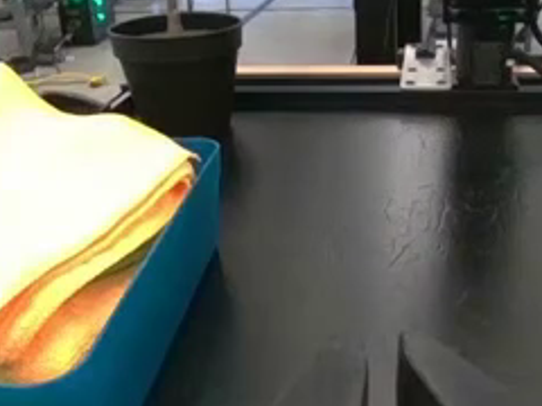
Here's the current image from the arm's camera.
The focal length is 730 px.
**Question:** Tell me the distance from the viewpoint to the spot at column 240, row 337.
**Answer:** The spot at column 240, row 337 has a depth from the camera of 39.3 centimeters.

**Question:** What's the range from the camera to the spot at column 95, row 145?
**Answer:** The depth of the spot at column 95, row 145 is 40.7 centimeters.

**Question:** Find the distance between the spot at column 95, row 145 and the spot at column 57, row 156.
**Answer:** Measured point to point, the spot at column 95, row 145 and the spot at column 57, row 156 are 2.1 centimeters apart.

**Question:** Nearer to camera: the spot at column 14, row 346, or the spot at column 68, row 125?
**Answer:** Between the spot at column 14, row 346 and the spot at column 68, row 125, the lens is nearest to the spot at column 14, row 346.

**Question:** Estimate the distance between the camera and the spot at column 57, row 156.
**Answer:** The spot at column 57, row 156 sits 40.0 centimeters from the camera.

**Question:** Could you check if the spot at column 102, row 183 is closer to the camera than 60 centimeters? Return a boolean.
**Answer:** true

**Question:** the spot at column 486, row 402 further than 15 centimeters from cam
Return a boolean.
**Answer:** false

**Question:** Please compute the straight-line distance between the spot at column 102, row 183 and the spot at column 486, row 402.
**Answer:** The segment joining the spot at column 102, row 183 and the spot at column 486, row 402 has a length of 32.2 centimeters.

